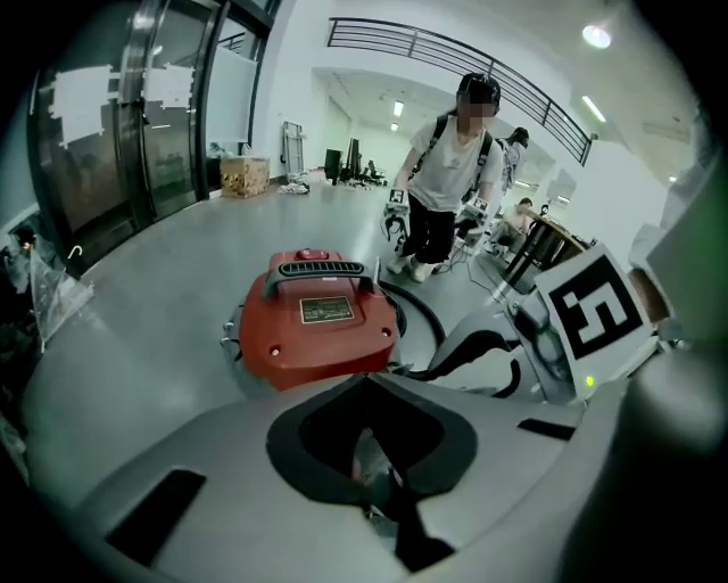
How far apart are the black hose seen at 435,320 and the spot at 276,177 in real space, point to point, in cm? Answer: Looks like 331.6 cm.
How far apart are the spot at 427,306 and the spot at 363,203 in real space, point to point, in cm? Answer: Looks like 229.3 cm.
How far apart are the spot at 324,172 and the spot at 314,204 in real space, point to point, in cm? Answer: Looks like 310.7 cm.
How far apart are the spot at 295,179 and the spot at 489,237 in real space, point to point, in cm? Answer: Looks like 335.3 cm.
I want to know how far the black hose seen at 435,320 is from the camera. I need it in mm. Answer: Looks like 857 mm.
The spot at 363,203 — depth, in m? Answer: 2.603 m.
